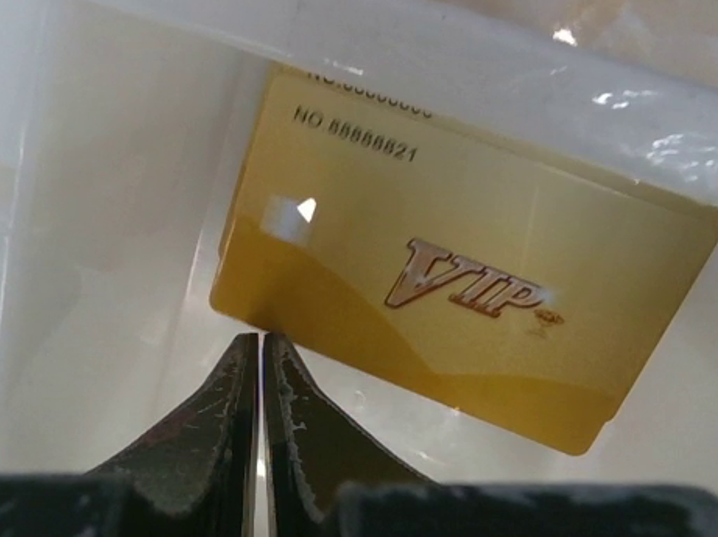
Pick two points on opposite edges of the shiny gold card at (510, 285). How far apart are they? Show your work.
True size: about 8.4 cm
Edges: (235, 193), (659, 336)
Apparent size = sqrt((659 - 235)^2 + (336 - 193)^2) = 447 px
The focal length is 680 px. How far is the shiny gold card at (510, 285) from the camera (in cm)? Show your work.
Depth = focal length * true size / apparent size = 680 * 8.4 / 447 = 12.8 cm
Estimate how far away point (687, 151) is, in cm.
6.5
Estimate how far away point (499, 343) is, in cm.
13.1
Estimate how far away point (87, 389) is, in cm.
13.2
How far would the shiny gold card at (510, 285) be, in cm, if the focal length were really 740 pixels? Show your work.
Depth = focal length * true size / apparent size = 740 * 8.4 / 447 = 13.9 cm
